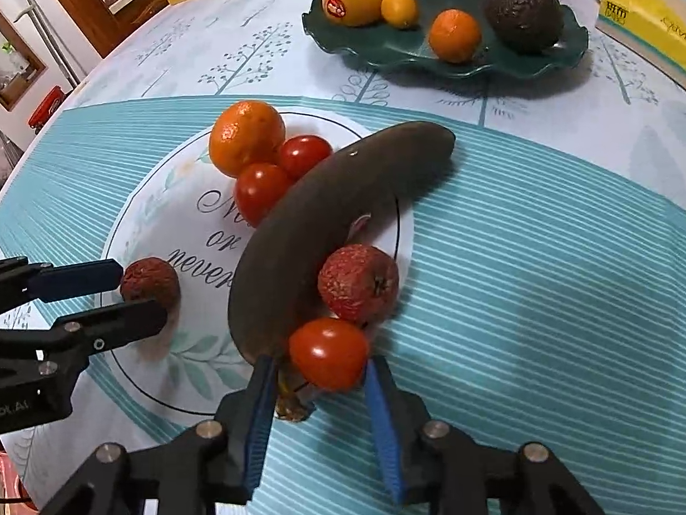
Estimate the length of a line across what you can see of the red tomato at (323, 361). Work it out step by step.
True size ≈ 2.5 cm
Edges: (316, 385), (338, 319)
Size in pixels = √((338 − 316)² + (385 − 319)²) = 70 px
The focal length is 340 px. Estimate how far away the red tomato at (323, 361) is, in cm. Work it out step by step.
Depth = focal length × true size / size in pixels = 340 × 2.5 / 70 = 12.1 cm
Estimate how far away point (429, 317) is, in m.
0.136
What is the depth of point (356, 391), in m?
0.131
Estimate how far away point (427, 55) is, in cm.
19.8
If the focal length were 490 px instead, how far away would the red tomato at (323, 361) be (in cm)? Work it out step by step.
Depth = focal length × true size / size in pixels = 490 × 2.5 / 70 = 17.5 cm
